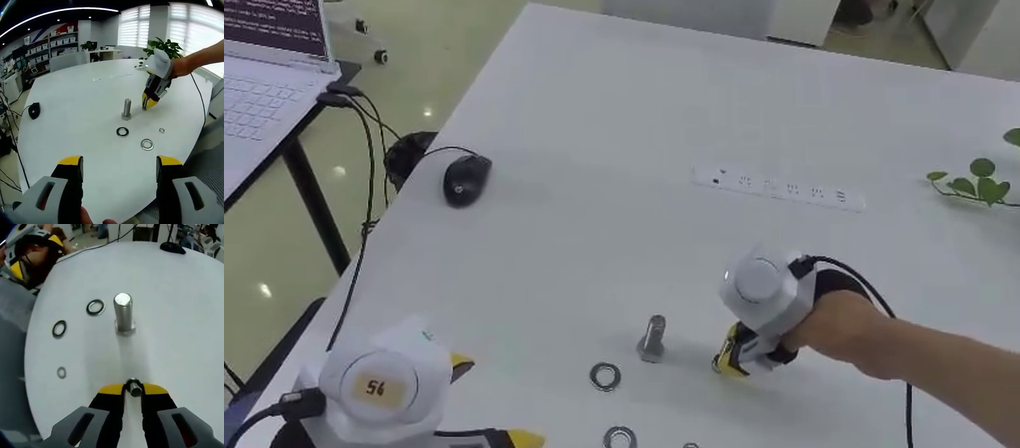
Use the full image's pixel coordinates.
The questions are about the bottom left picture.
From the lens, the spot at pixel <151, 352> is about 0.140 m away.
From the lens, the spot at pixel <184, 265> is about 0.210 m away.
From the lens, the spot at pixel <104, 258> is about 0.253 m away.
From the lens, the spot at pixel <187, 283> is about 0.180 m away.
From the lens, the spot at pixel <99, 378> is about 0.139 m away.
From the lens, the spot at pixel <118, 305> is about 0.099 m away.
